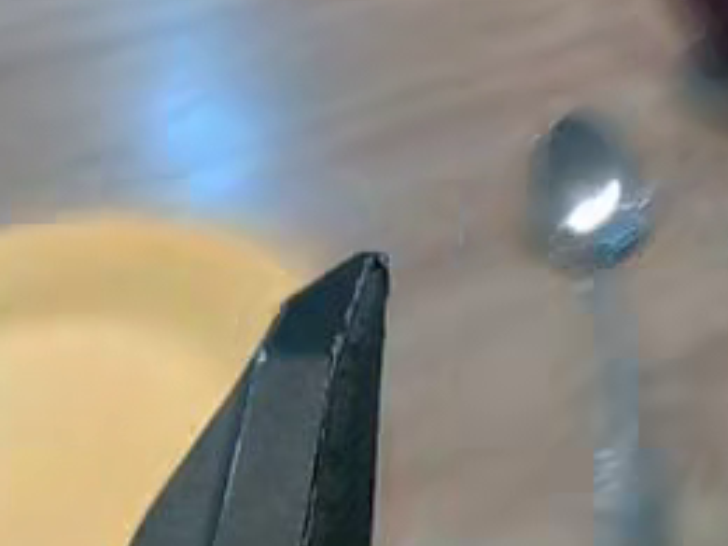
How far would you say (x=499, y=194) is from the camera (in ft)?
1.405

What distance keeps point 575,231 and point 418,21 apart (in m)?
0.214

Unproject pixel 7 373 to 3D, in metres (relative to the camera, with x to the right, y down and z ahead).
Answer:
(-0.109, 0.030, 0.368)

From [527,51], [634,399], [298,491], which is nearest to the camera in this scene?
[298,491]

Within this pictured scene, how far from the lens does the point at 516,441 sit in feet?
1.071

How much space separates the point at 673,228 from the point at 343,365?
1.074 ft

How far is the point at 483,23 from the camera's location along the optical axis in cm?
55.3

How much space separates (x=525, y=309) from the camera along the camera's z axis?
1.221ft

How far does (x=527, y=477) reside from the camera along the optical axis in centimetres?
31.6

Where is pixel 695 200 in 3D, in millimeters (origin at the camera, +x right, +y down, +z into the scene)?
(120, -26, 407)

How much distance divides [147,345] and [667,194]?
19.1cm

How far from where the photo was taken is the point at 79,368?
1.202 ft

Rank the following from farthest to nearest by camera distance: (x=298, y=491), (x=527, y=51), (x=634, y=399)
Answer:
(x=527, y=51) → (x=634, y=399) → (x=298, y=491)

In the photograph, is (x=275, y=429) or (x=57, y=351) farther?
(x=57, y=351)

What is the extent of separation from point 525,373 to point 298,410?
0.270 meters

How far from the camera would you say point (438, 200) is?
1.414ft

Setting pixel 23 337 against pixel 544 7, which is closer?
pixel 23 337

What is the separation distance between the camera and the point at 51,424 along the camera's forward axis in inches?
13.87

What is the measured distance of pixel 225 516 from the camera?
0.076 m

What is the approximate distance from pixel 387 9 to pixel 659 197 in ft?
0.743

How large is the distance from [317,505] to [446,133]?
0.403m

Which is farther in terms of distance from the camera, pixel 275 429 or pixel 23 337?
pixel 23 337

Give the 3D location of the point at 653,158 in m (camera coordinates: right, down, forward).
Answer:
(0.112, -0.044, 0.433)
